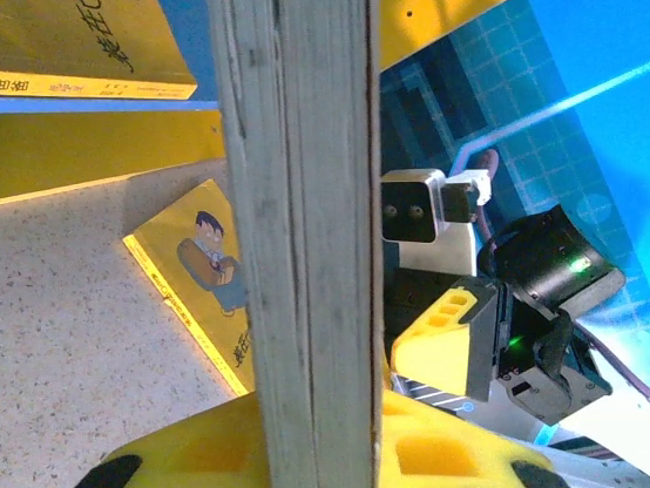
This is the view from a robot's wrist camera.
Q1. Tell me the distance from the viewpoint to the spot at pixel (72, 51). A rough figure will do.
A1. The camera is 20 centimetres from the spot at pixel (72, 51).

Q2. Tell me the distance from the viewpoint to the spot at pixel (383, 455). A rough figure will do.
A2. The camera is 6 centimetres from the spot at pixel (383, 455).

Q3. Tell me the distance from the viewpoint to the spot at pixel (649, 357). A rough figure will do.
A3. The camera is 68 centimetres from the spot at pixel (649, 357).

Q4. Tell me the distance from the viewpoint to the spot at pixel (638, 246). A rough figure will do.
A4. The camera is 65 centimetres from the spot at pixel (638, 246).

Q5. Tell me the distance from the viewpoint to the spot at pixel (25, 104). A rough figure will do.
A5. The camera is 19 centimetres from the spot at pixel (25, 104).

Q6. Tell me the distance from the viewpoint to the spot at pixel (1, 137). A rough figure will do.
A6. The camera is 31 centimetres from the spot at pixel (1, 137).

